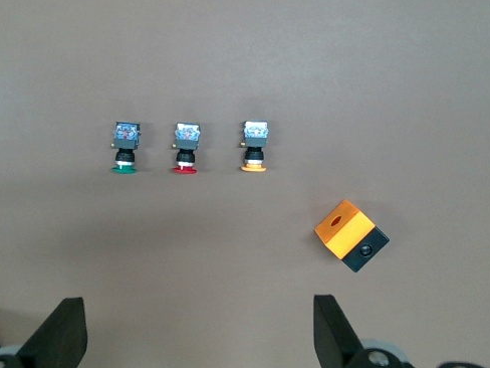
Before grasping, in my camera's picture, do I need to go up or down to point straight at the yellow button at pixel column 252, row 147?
Up
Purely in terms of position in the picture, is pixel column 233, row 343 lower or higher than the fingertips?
Lower
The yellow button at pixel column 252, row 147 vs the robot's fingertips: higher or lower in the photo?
Higher
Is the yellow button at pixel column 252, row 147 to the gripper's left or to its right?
Right
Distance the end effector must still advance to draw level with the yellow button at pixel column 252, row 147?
44.3 centimetres
